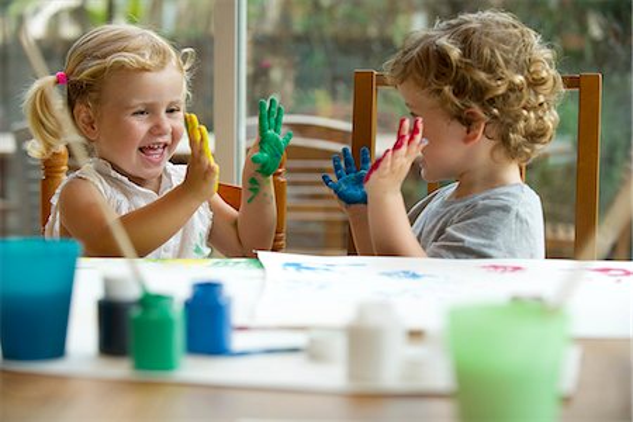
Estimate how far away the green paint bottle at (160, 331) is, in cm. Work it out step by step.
Endpoints: (156, 293), (156, 370)
Actual size ≈ 5.9 cm
Apparent size = 370 - 293 = 77 px
Focal length ≈ 1680 px
Distance = focal length * actual size / apparent size = 1680 * 5.9 / 77 = 128.7 cm
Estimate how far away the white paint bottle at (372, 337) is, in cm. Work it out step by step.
Endpoints: (375, 300), (375, 384)
Actual size ≈ 6.2 cm
Apparent size = 384 - 300 = 84 px
Distance = focal length * actual size / apparent size = 1680 * 6.2 / 84 = 124.0 cm
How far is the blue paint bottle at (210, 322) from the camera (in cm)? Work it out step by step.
Endpoints: (206, 281), (209, 354)
Actual size ≈ 5.9 cm
Apparent size = sqrt((209 - 206)^2 + (354 - 281)^2) = 73 px
Distance = focal length * actual size / apparent size = 1680 * 5.9 / 73 = 135.8 cm
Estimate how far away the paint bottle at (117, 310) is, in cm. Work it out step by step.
Endpoints: (122, 275), (109, 355)
Actual size ≈ 6.5 cm
Apparent size = sqrt((122 - 109)^2 + (355 - 275)^2) = 81 px
Distance = focal length * actual size / apparent size = 1680 * 6.5 / 81 = 134.8 cm
